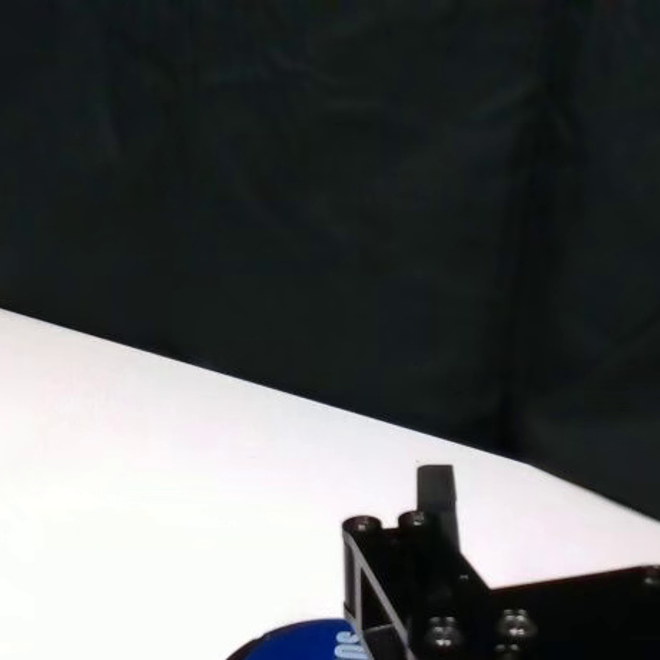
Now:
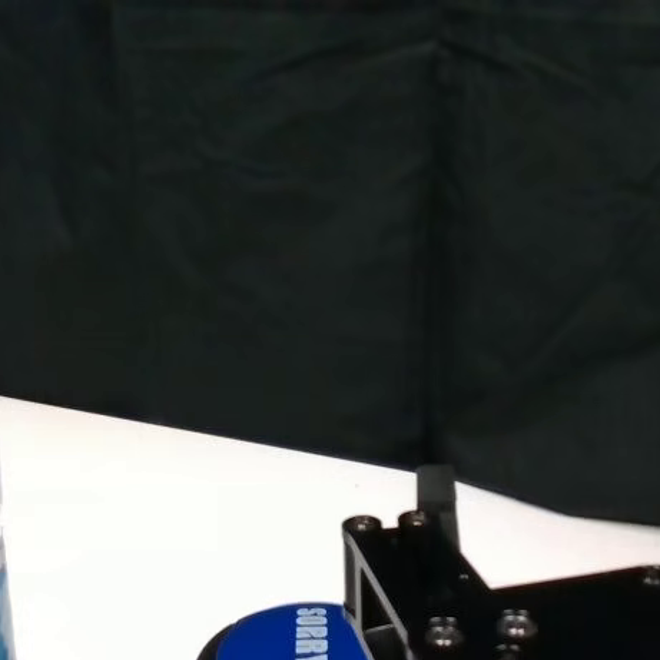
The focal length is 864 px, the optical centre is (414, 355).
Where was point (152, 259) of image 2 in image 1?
[211, 185]
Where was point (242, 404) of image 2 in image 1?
[300, 357]
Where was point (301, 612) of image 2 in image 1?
[341, 637]
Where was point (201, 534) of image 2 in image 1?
[239, 506]
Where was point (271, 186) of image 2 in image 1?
[351, 108]
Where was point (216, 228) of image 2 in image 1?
[285, 154]
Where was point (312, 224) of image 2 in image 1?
[395, 156]
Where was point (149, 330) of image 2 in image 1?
[204, 265]
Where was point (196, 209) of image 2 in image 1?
[264, 130]
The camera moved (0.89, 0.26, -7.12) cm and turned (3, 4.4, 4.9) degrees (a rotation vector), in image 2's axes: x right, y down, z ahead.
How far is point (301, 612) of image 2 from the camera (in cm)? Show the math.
Match in image 1: (341, 637)
Lens distortion: small
Corrected for the turn = (341, 637) rotated by (-3, -4.4, -4.9) degrees = (299, 699)
Parallax in y = 699 - 612 = 87 px
Pixels from centre = 699 - 355 = 344 px
Depth = (focal length · move down - pixels from centre · move ahead) / parallax = (864 · 0.26 - 344 · (-7.12)) / 87 = (224.64 - (-2449.28)) / 87 = 2673.92 / 87 = 30.7 cm
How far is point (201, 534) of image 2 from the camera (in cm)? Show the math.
Match in image 1: (239, 506)
Lens distortion: small
Corrected for the turn = (239, 506) rotated by (-3, -4.4, -4.9) degrees = (182, 574)
Parallax in y = 574 - 534 = 40 px
Pixels from centre = 574 - 355 = 219 px
Depth = (focal length · move down - pixels from centre · move ahead) / parallax = (864 · 0.26 - 219 · (-7.12)) / 40 = (224.64 - (-1559.28)) / 40 = 1783.92 / 40 = 44.6 cm
